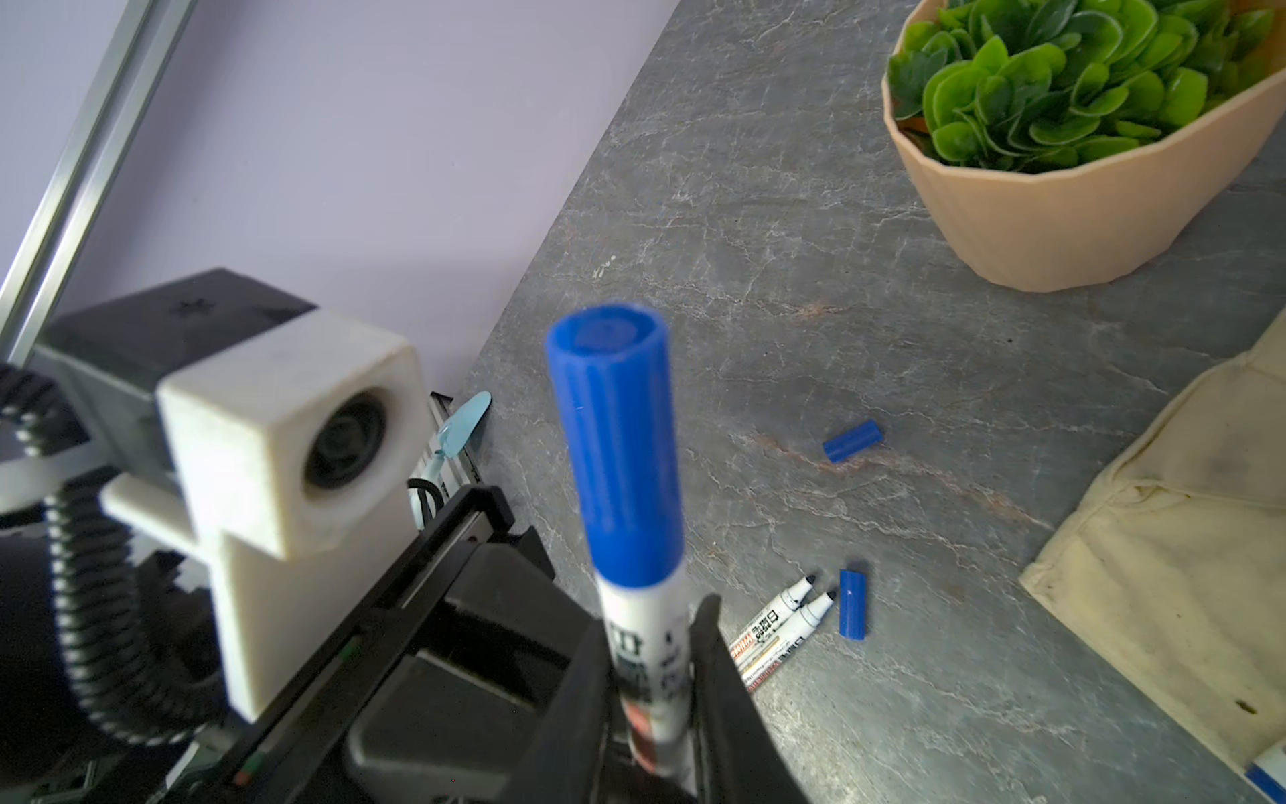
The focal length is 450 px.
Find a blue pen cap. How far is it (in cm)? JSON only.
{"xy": [618, 423], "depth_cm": 5.1}
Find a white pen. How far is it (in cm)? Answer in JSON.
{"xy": [770, 618], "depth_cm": 28.1}
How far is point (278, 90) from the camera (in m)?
0.454
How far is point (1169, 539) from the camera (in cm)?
19.5
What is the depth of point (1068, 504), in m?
0.223
